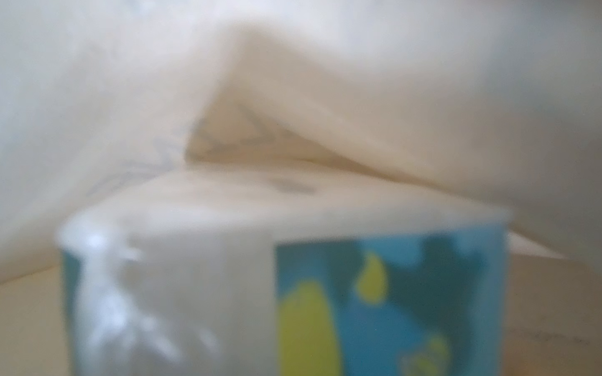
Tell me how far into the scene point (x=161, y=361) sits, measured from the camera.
2.3 inches.
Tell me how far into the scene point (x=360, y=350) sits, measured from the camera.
2.5 inches.
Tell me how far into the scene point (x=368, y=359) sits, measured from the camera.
2.5 inches.
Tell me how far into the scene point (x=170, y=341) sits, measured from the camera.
2.3 inches.
